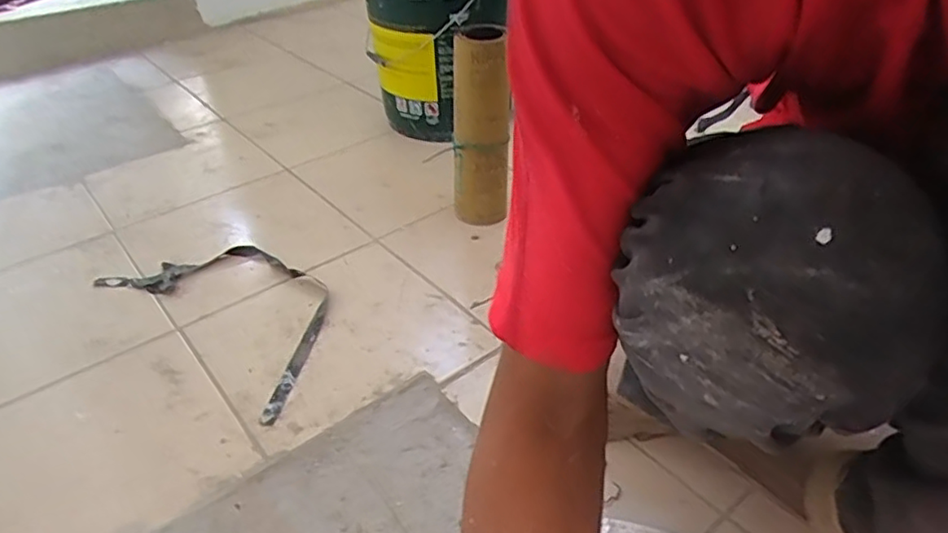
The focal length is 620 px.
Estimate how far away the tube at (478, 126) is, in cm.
90.8
